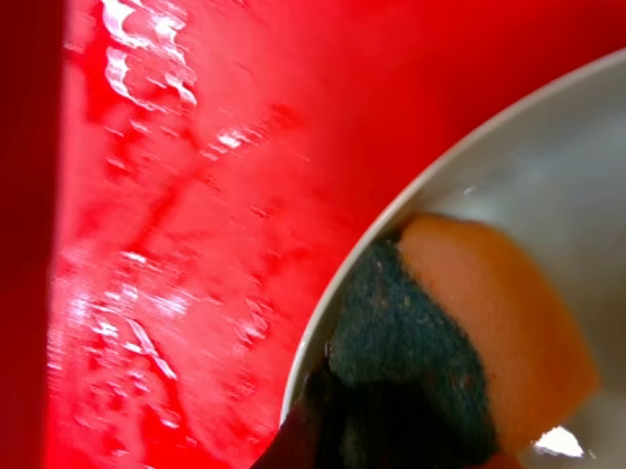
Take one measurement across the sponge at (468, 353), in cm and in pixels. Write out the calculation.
True size: about 5.1 cm
Edge pixels: (367, 251), (546, 431)
Apparent size = sqrt((546 - 367)^2 + (431 - 251)^2) = 254 px
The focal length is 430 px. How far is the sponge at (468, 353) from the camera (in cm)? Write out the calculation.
Distance from the camera = focal length * true size / apparent size = 430 * 5.1 / 254 = 8.6 cm
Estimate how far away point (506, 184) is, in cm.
8.9
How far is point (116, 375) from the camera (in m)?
0.114
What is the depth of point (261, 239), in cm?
10.2
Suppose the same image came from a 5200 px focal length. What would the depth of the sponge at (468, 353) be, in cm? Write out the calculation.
Distance from the camera = focal length * true size / apparent size = 5200 * 5.1 / 254 = 104.4 cm
